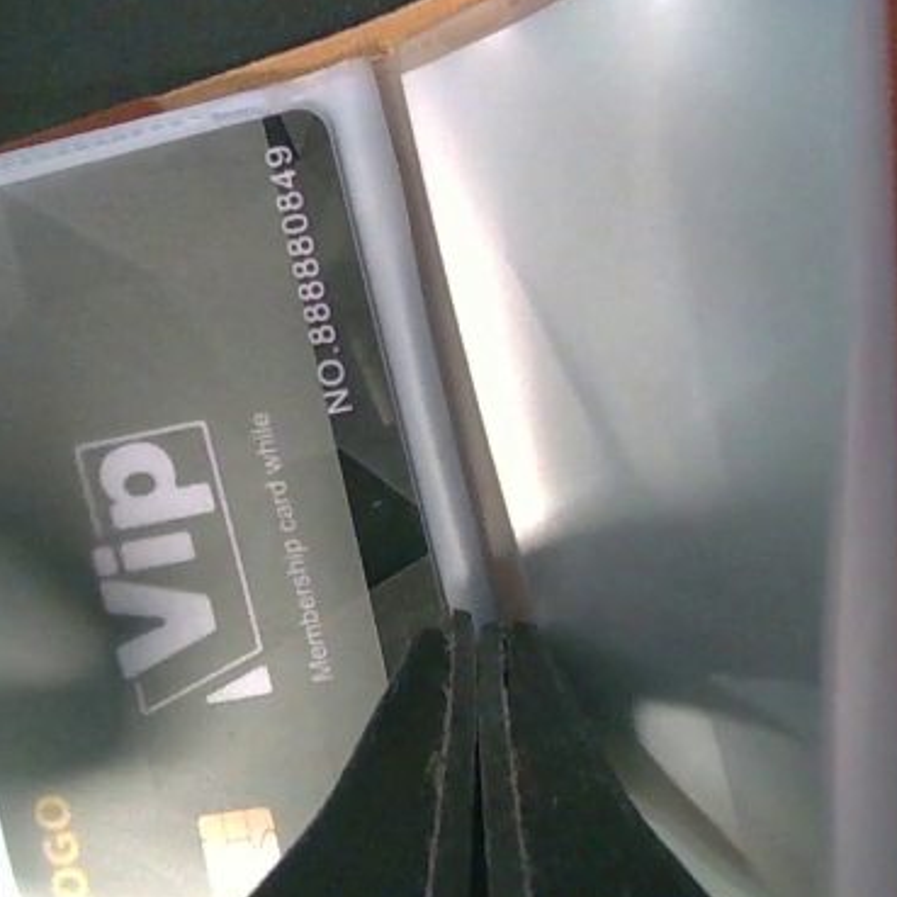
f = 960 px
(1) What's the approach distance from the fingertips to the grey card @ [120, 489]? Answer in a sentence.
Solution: Measured along the approach axis, the fingertips are short of the grey card @ [120, 489] by 0.011 meters.
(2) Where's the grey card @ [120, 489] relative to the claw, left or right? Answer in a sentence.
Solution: To reach the grey card @ [120, 489], the hand has to go left.
